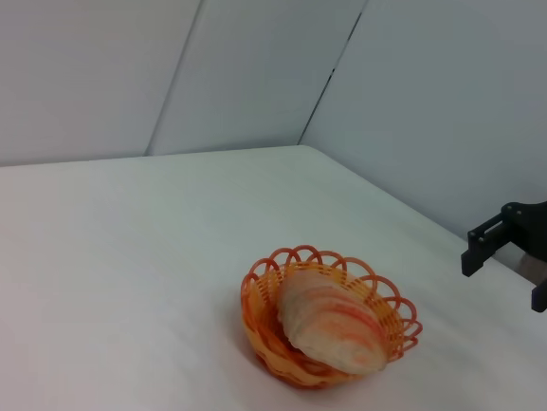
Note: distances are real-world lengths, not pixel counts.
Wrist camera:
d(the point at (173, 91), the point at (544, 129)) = 50 cm.
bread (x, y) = (333, 326)
